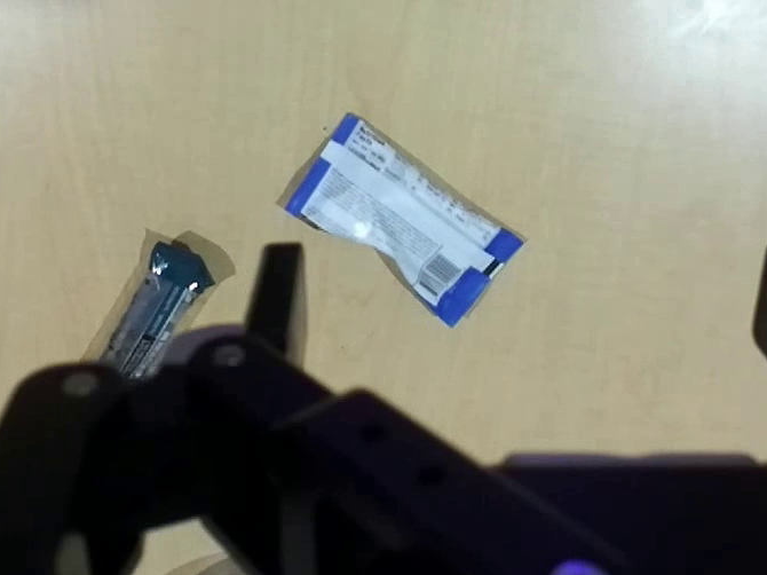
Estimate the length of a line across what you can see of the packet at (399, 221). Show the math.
Real size ≈ 13.9 cm
Edges: (313, 156), (487, 288)
Size in the image = √((487 - 313)² + (288 - 156)²) = 218 px
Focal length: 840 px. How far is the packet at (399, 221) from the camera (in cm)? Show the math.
Distance = focal length · real size / size in the image = 840 · 13.9 / 218 = 53.6 cm
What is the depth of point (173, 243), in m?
0.536
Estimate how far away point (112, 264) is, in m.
0.541
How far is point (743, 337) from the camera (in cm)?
56.4
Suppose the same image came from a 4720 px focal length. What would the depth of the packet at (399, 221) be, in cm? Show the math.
Distance = focal length · real size / size in the image = 4720 · 13.9 / 218 = 301.0 cm
